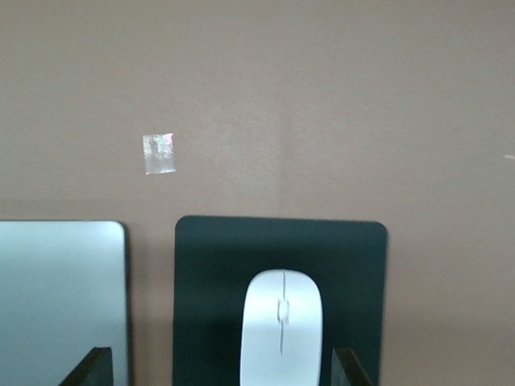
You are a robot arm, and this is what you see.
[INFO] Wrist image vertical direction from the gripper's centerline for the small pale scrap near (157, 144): Up
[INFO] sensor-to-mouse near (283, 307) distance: 27 cm
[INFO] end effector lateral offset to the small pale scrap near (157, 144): Left 6 cm
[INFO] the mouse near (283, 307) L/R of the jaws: Right
